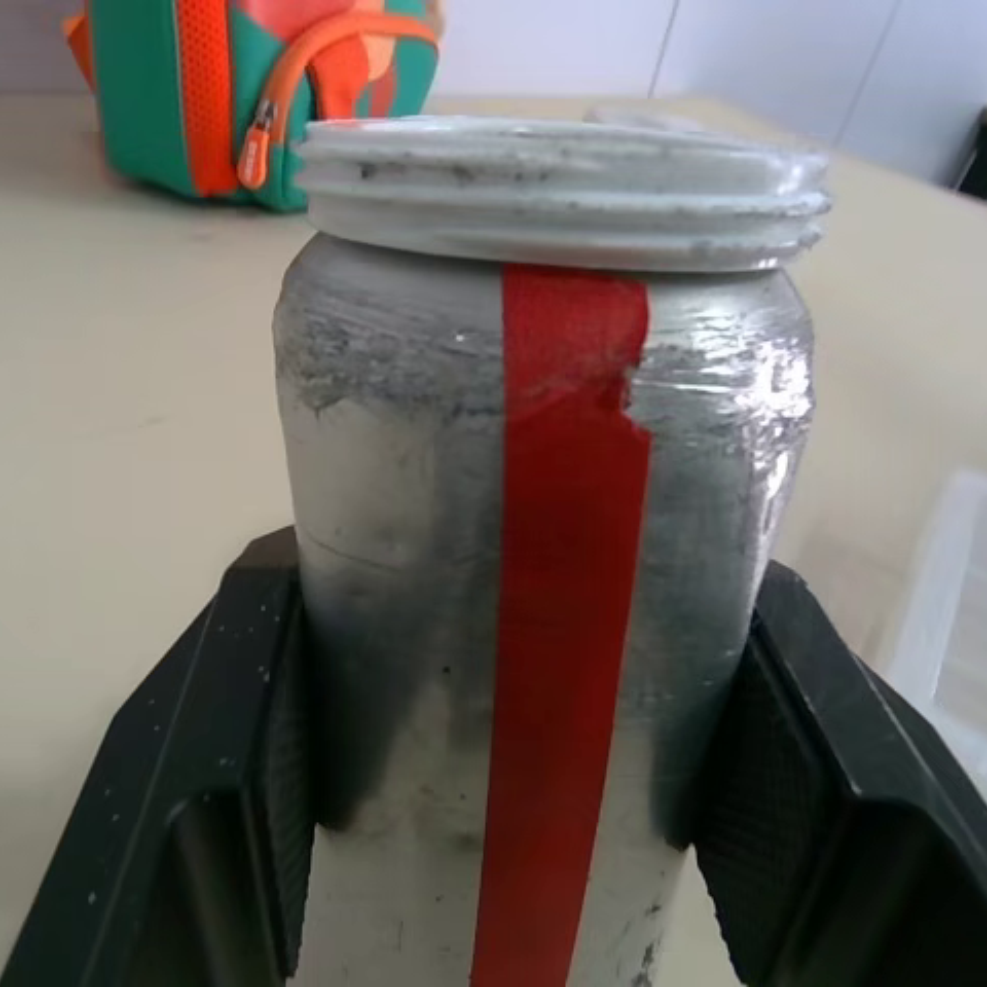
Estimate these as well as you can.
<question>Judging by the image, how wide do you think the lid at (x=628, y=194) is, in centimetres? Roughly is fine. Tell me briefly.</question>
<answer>Best guess: 1 cm.</answer>
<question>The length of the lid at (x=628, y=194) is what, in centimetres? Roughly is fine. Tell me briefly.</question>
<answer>I'd put the lid at (x=628, y=194) at 4 cm.</answer>
